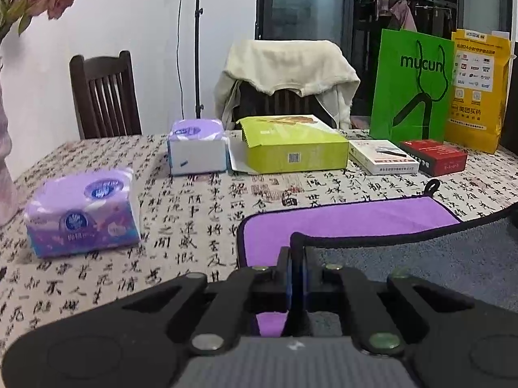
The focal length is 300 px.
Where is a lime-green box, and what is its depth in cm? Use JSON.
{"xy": [286, 142], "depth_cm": 48.2}
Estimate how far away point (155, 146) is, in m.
0.609
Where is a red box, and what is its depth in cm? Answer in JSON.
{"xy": [439, 159], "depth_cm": 50.6}
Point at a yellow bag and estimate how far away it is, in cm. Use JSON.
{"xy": [482, 57], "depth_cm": 59.5}
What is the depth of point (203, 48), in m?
1.605
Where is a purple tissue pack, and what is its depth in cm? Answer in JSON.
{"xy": [86, 212], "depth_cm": 25.3}
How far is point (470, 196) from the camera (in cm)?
44.5
